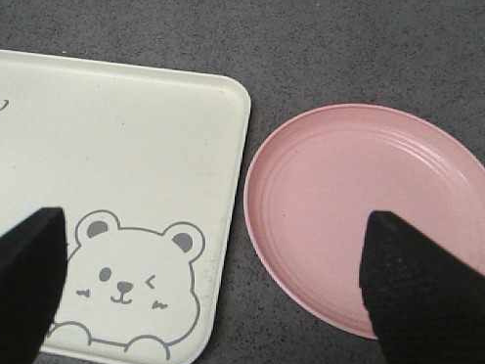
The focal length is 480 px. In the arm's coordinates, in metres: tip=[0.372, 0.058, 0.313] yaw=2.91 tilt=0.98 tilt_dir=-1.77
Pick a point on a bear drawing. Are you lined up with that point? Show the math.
Bear drawing: pixel (128, 295)
Going straight down, the gripper lands: below the picture
Gap right in the picture ≈ -0.073 m
Gap up in the picture ≈ 0.059 m
Picture right, in the arm's axes = (cos(yaw), sin(yaw)) = (cos(2.91), sin(2.91)) = (-0.973, 0.230)
Picture up, in the arm's axes = (-sin(yaw), cos(yaw)) = (-0.230, -0.973)
Move = gap right × picture right + gap up × picture up = -0.073 × (-0.973, 0.230) + 0.059 × (-0.230, -0.973) = (0.057, -0.074) m
Goal = tip + move = (0.372, 0.058) + (0.057, -0.074) = (0.429, -0.016) m
Distance to move = √(0.057² + (-0.074)²) = 0.093 m
Lined up (within 0.02 m)? 0.093 ≥ 0.02, so no
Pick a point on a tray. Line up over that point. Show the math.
Tray: pixel (133, 148)
Going straight down, the gripper lands: below the picture
Gap right in the picture ≈ -0.085 m
Gap up in the picture ≈ 0.190 m
Picture right, in the arm's axes = (cos(yaw), sin(yaw)) = (cos(2.91), sin(2.91)) = (-0.973, 0.230)
Picture up, in the arm's axes = (-sin(yaw), cos(yaw)) = (-0.230, -0.973)
Move = gap right × picture right + gap up × picture up = -0.085 × (-0.973, 0.230) + 0.190 × (-0.230, -0.973) = (0.039, -0.204) m
Goal = tip + move = (0.372, 0.058) + (0.039, -0.204) = (0.411, -0.146) m
Distance to move = √(0.039² + (-0.204)²) = 0.208 m
Already lined up (within 0.02 m)? 0.208 ≥ 0.02, so no
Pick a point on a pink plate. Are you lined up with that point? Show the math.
Pink plate: pixel (341, 162)
Going straight down, the gripper lands: below the picture
Gap right in the picture ≈ 0.101 m
Gap up in the picture ≈ 0.171 m
Picture right, in the arm's axes = (cos(yaw), sin(yaw)) = (cos(2.91), sin(2.91)) = (-0.973, 0.230)
Picture up, in the arm's axes = (-sin(yaw), cos(yaw)) = (-0.230, -0.973)
Move = gap right × picture right + gap up × picture up = 0.101 × (-0.973, 0.230) + 0.171 × (-0.230, -0.973) = (-0.138, -0.143) m
Goal = tip + move = (0.372, 0.058) + (-0.138, -0.143) = (0.234, -0.085) m
Distance to move = √((-0.138)² + (-0.143)²) = 0.199 m
Lined up (within 0.02 m)? 0.199 ≥ 0.02, so no
